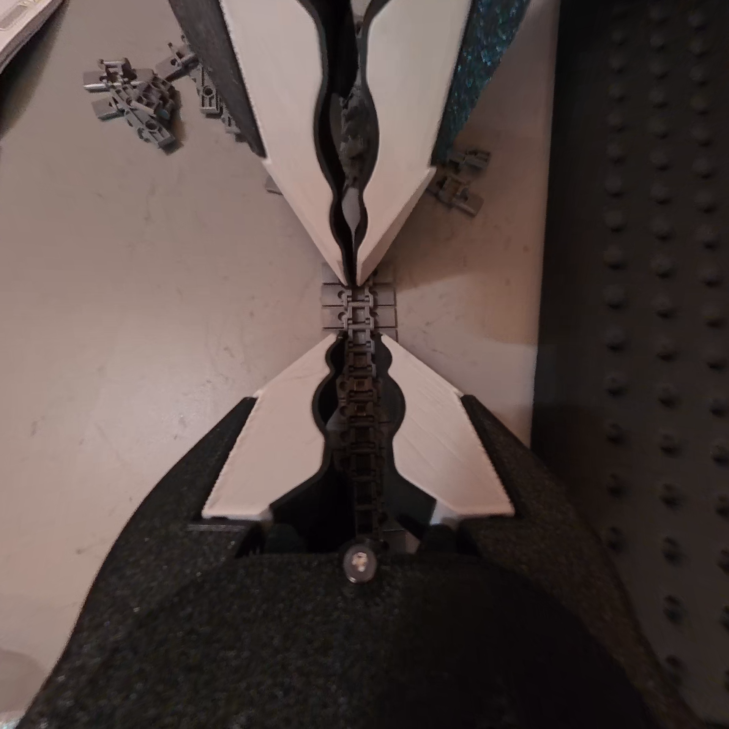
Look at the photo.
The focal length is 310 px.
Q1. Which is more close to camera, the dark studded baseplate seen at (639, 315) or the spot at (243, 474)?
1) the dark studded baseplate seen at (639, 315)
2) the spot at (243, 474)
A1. 2) the spot at (243, 474)

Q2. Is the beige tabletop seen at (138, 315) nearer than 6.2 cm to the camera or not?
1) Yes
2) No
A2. 2) No

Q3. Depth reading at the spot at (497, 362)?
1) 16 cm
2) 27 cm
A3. 1) 16 cm

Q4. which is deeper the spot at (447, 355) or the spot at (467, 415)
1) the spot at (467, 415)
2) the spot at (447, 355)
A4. 2) the spot at (447, 355)

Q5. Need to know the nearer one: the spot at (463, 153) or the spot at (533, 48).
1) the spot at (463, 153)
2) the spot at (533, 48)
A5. 1) the spot at (463, 153)

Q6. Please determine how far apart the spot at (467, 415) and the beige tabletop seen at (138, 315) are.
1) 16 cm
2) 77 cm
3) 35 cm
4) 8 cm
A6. 1) 16 cm

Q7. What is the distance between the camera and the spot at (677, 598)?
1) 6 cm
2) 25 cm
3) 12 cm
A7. 3) 12 cm

